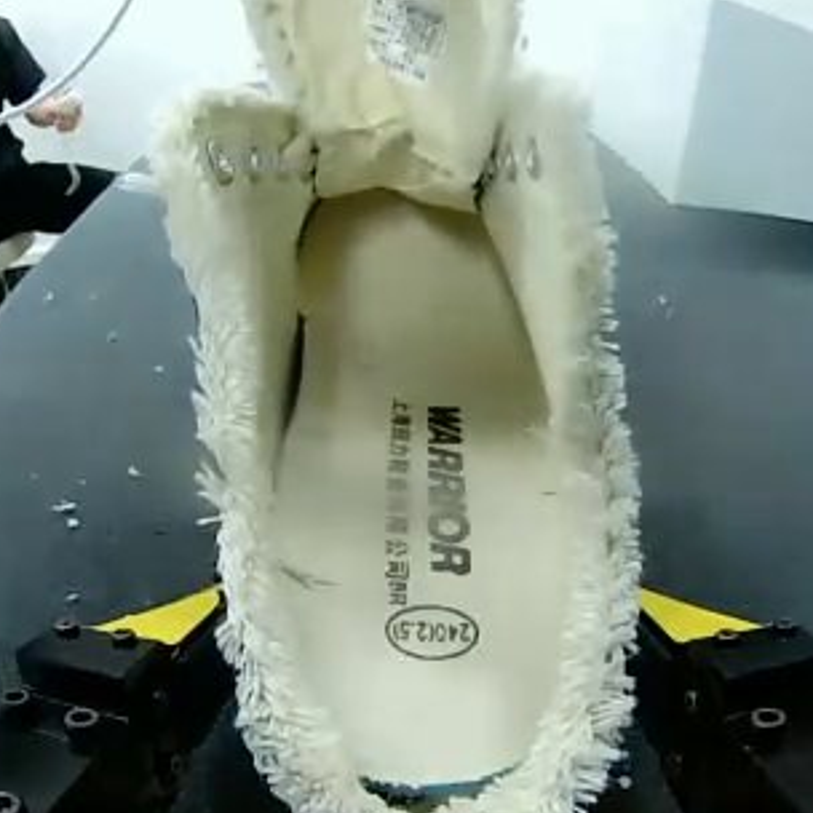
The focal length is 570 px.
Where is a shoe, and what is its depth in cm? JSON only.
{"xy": [389, 231], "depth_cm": 14.6}
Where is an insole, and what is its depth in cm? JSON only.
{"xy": [418, 512], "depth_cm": 11.4}
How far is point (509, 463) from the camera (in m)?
0.121
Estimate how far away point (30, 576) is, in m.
0.122
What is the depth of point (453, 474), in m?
0.120
